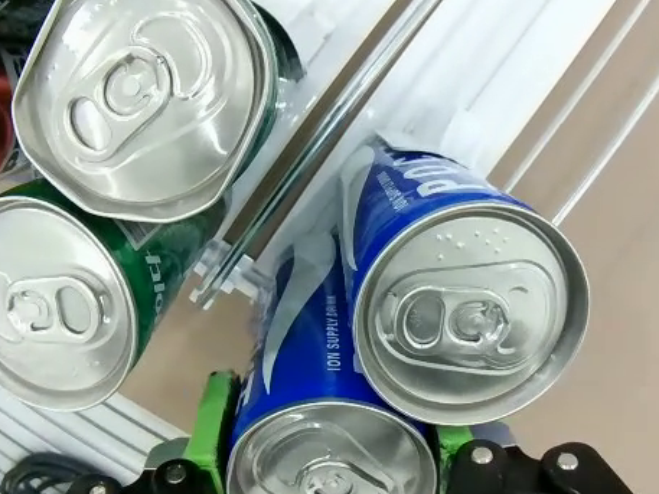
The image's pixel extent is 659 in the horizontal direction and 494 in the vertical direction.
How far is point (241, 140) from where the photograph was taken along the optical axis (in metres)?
0.09

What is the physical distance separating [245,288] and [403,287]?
16.0 cm

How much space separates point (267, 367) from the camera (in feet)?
0.39

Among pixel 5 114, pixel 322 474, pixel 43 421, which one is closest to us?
pixel 322 474

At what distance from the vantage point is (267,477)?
0.10 m

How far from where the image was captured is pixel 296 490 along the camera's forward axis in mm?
106

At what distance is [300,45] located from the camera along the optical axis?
20.4 centimetres

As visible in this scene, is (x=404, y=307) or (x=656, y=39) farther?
(x=656, y=39)

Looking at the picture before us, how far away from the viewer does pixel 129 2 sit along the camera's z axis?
0.08 meters

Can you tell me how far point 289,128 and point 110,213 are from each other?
0.450 ft

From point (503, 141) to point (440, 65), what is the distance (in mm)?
45

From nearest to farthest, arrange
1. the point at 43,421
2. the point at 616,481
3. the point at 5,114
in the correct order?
the point at 616,481 → the point at 5,114 → the point at 43,421

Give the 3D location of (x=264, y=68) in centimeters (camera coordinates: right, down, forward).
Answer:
(-1.1, -3.0, 8.5)

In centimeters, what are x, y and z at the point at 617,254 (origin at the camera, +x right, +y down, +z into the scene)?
(15.2, 0.4, 24.7)

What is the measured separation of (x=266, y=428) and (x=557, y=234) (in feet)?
0.23

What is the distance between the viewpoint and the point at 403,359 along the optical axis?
98 millimetres

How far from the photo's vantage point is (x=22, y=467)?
43.7cm

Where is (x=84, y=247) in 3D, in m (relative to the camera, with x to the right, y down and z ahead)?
(-0.047, 0.000, 0.093)

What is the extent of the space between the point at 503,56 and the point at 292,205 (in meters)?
0.12

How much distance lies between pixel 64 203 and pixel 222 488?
2.62 inches

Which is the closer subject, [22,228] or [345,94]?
[22,228]

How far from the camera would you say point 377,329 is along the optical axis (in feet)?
0.32
